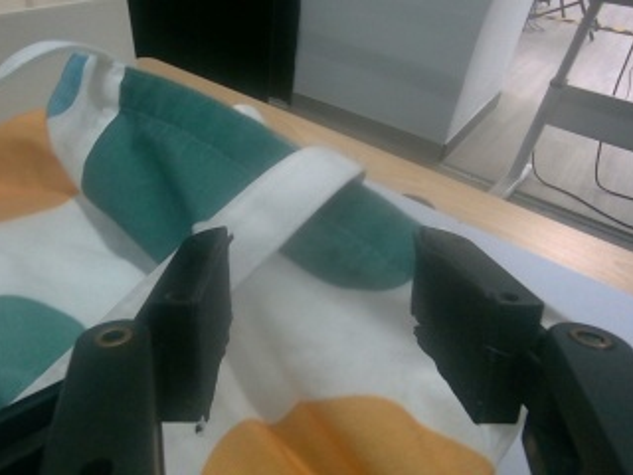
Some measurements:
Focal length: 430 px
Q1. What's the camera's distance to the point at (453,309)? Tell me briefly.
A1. It's about 0.3 feet away.

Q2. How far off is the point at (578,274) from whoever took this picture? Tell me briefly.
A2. Around 1.2 feet.

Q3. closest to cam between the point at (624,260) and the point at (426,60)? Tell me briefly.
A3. The point at (624,260) is closest.

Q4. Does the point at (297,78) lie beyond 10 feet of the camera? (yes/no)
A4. no

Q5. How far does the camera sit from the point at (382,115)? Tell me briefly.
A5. Estimated at 6.1 feet.

